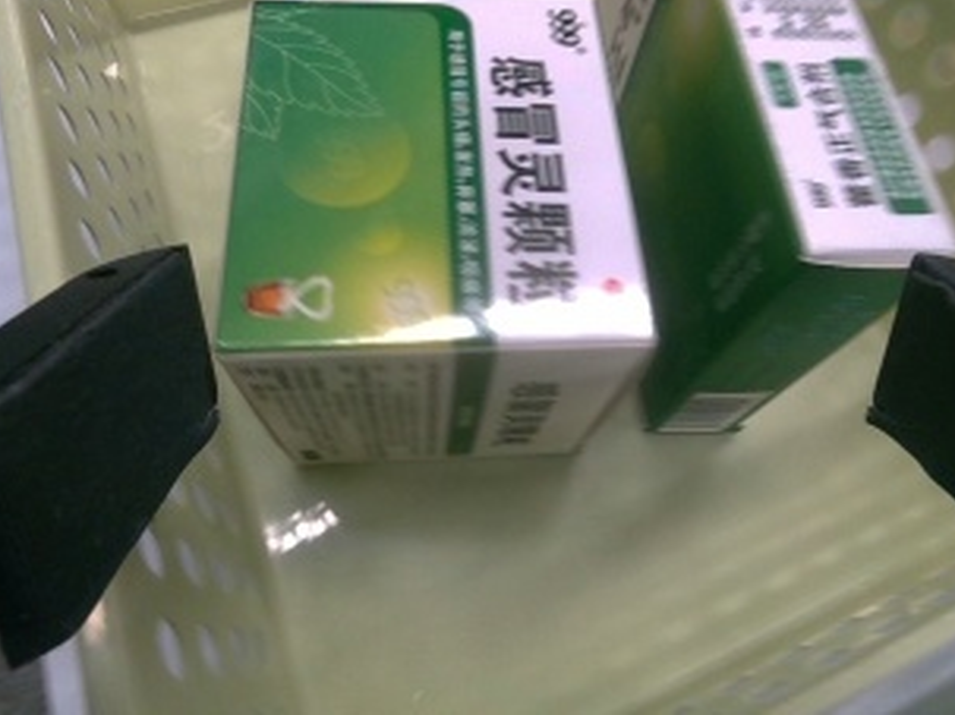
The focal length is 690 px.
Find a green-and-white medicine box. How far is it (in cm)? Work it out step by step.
Pixel: (433, 225)
Edge pixels: (228, 222), (635, 222)
Span in the image = 635 − 228 = 407 px
Actual span ≈ 7.4 cm
Depth = focal length × actual span ÷ span in the image = 690 × 7.4 ÷ 407 = 12.5 cm
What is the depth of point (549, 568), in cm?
17.4
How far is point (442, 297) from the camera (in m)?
0.118
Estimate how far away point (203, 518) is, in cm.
13.3
